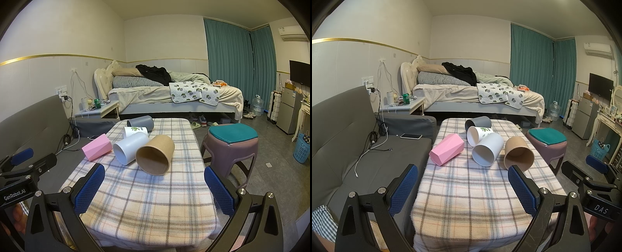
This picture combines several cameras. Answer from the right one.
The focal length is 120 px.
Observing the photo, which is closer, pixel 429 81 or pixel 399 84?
pixel 399 84

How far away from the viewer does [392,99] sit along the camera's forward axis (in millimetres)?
1089

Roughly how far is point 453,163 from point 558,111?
3.002 metres

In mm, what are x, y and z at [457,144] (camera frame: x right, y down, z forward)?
(-14, 35, 345)

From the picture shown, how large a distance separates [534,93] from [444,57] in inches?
86.50

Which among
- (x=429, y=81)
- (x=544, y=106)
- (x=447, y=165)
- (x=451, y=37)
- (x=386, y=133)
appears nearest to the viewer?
(x=447, y=165)

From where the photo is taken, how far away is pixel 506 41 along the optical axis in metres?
2.270

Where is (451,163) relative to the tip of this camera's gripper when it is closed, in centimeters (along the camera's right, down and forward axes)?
(-3.2, 5.5, 20.9)

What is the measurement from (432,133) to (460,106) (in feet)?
2.538

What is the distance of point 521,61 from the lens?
99.15 inches

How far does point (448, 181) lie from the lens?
0.912ft

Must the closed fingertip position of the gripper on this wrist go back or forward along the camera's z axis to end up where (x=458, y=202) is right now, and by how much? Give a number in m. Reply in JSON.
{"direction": "forward", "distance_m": 0.097}

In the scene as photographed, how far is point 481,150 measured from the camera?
354 millimetres

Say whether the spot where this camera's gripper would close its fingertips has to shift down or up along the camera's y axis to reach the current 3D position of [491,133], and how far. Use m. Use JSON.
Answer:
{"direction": "up", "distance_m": 0.032}

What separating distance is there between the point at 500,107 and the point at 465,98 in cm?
48.9

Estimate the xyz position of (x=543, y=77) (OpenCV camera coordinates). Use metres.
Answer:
(2.400, -1.642, 2.662)

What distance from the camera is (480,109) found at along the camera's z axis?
5.108 ft

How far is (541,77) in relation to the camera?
8.782 feet

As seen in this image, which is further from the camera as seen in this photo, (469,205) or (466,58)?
(466,58)

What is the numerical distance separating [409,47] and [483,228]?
217.2 cm

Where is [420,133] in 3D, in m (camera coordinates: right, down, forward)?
(-0.318, 0.005, 0.874)

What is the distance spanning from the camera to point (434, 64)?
1720 millimetres

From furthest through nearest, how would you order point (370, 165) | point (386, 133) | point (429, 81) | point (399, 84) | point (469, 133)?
point (429, 81), point (399, 84), point (386, 133), point (370, 165), point (469, 133)

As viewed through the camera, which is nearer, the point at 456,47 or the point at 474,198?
the point at 474,198

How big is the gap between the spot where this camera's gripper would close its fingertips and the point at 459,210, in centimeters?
14.7

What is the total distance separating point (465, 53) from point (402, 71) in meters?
1.870

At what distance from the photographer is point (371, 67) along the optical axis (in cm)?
73.9
